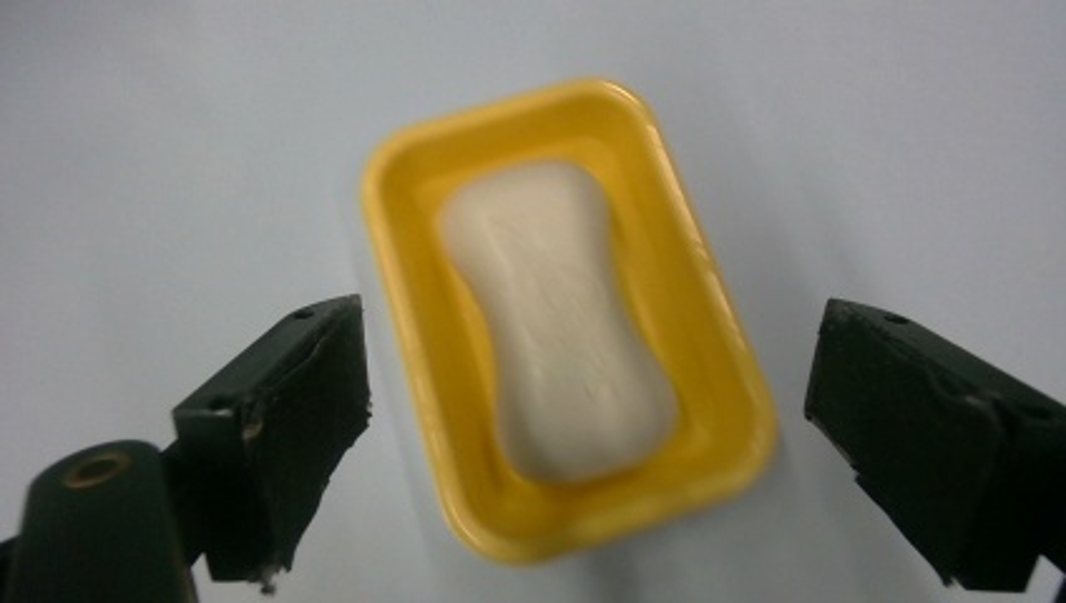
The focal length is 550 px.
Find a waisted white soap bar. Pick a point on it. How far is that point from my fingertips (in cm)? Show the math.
Where the fingertips would meet: at (575, 333), depth ≈ 11.2 cm
Waisted white soap bar: at (587, 405), depth ≈ 14.1 cm
Ahead = object depth - fingertip depth = 14.1 - 11.2 = 2.9 cm
Right of the fingertips ≈ 0.5 cm
Down from the fingertips ≈ 2.1 cm
Distance = √(ahead² + right² + down²) = √(2.9² + 0.5² + 2.1²) = 3.6 cm
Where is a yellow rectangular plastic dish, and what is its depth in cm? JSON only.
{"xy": [582, 121], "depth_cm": 17.6}
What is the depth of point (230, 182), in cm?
19.9
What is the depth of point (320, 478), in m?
0.078
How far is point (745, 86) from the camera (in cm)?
21.2
